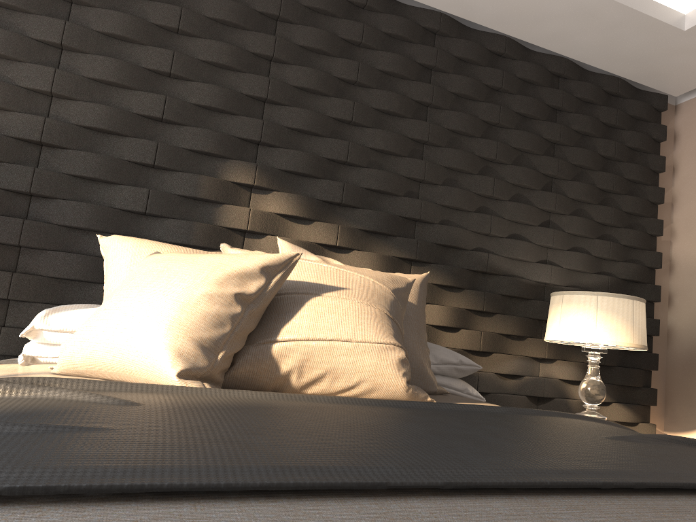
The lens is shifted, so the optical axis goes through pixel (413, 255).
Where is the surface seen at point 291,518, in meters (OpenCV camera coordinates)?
(-0.12, 0.27, 0.60)

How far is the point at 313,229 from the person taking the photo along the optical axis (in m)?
2.69

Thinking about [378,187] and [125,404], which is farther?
[378,187]

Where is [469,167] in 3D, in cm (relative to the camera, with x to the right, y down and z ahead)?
(28, -45, 305)

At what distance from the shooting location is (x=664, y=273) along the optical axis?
145 inches

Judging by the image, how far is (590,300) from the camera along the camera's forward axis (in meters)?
2.64

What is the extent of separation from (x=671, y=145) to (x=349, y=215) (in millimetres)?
2268

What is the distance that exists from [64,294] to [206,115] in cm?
92

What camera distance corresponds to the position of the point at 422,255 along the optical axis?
114 inches

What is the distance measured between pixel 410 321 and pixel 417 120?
49.5 inches

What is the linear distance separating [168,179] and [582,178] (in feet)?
7.18

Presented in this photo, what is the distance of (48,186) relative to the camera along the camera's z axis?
226 cm

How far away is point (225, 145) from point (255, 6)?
2.19ft

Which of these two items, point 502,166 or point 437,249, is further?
point 502,166

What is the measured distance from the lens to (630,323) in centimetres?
261

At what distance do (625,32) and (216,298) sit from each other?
2613mm

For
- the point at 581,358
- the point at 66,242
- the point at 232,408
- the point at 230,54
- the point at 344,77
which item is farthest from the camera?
the point at 581,358

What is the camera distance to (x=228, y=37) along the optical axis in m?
2.63

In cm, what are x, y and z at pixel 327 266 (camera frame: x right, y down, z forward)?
(-26, 4, 179)

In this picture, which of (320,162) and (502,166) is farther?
(502,166)

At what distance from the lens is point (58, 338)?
1829mm

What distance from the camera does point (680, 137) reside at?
12.4 ft

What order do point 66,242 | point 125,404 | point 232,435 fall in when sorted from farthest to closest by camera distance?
point 66,242 → point 125,404 → point 232,435
